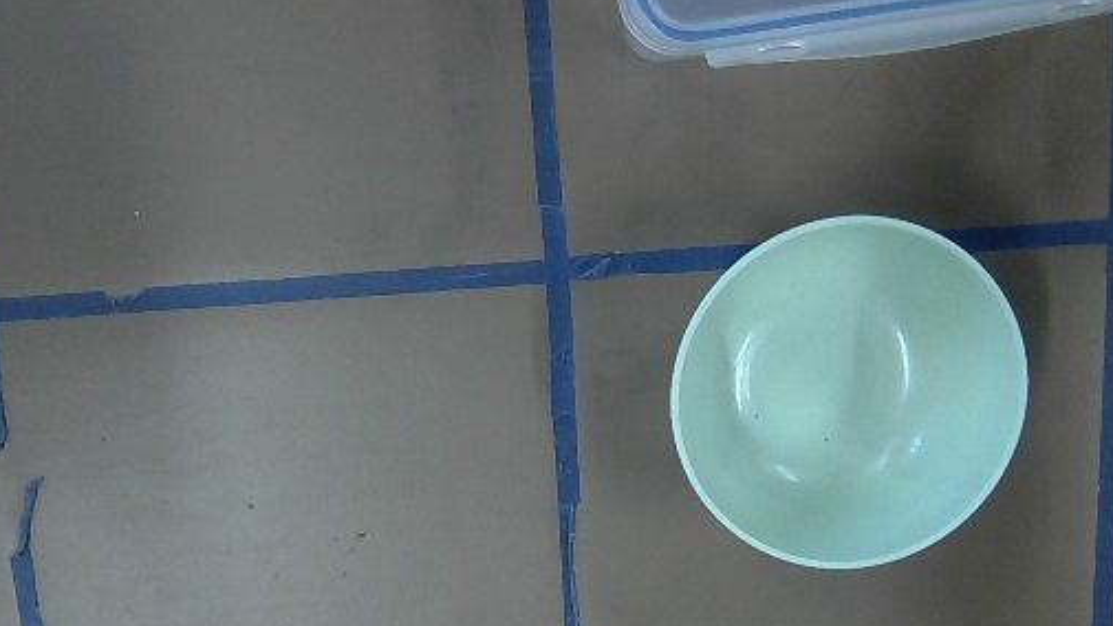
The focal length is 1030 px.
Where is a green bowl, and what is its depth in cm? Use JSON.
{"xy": [851, 384], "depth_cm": 44.3}
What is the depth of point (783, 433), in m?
0.448
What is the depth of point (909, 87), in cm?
42.2
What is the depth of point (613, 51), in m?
0.419
